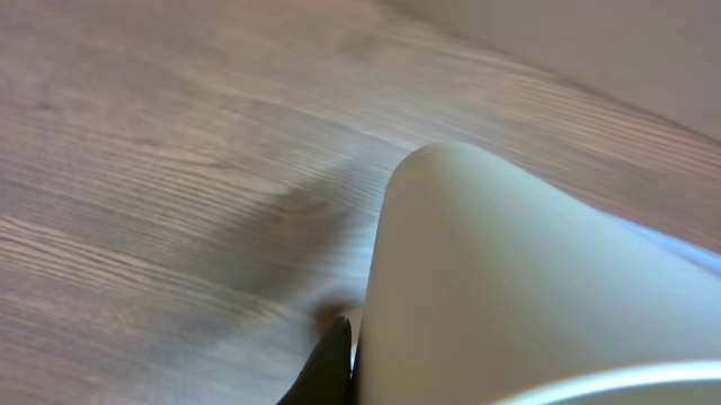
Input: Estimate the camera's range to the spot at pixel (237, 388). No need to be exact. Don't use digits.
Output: Thirty-eight centimetres.
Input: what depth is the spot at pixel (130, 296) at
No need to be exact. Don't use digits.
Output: Thirty-seven centimetres.
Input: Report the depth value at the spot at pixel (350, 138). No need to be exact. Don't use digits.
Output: Forty-two centimetres.
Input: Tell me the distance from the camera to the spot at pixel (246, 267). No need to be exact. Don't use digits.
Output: Thirty-nine centimetres.
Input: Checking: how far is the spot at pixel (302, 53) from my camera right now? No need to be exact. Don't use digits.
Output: Forty-two centimetres.
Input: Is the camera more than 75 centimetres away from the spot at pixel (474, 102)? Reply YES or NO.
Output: NO.
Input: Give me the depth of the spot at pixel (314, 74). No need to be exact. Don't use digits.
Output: Forty-two centimetres.
